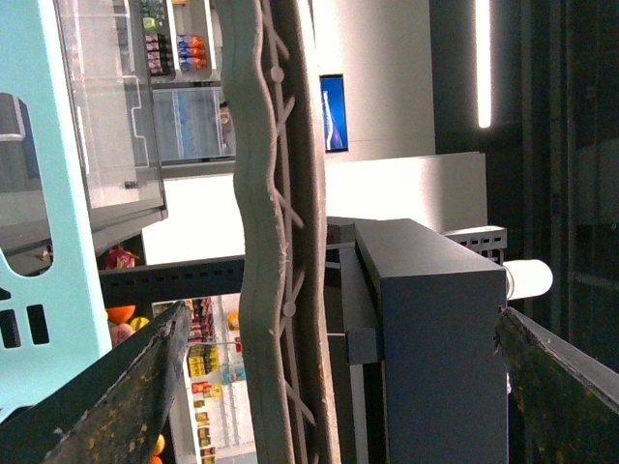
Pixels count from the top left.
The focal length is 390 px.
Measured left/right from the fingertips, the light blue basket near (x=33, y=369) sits 17.1 cm to the left.
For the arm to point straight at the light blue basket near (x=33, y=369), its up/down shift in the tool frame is 11.2 cm down.
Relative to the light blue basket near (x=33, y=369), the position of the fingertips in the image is higher.
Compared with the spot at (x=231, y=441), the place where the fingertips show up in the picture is higher.
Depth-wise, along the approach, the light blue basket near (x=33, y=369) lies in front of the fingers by 7.8 cm.
